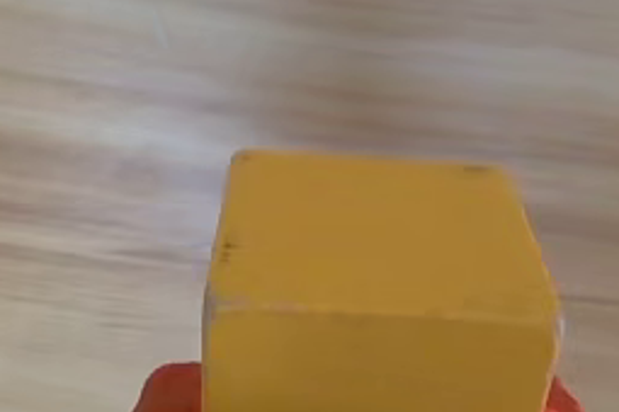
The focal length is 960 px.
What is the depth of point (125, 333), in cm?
26.6
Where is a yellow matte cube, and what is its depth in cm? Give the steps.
Location: (382, 296)
Edges: (205, 351), (551, 374)
Apparent size = √((551 − 205)² + (374 − 351)²) = 347 px
True size ≈ 4.2 cm
Distance from the camera = focal length × true size ÷ apparent size = 960 × 4.2 ÷ 347 = 11.6 cm
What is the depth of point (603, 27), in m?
0.232
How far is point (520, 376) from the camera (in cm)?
11.5
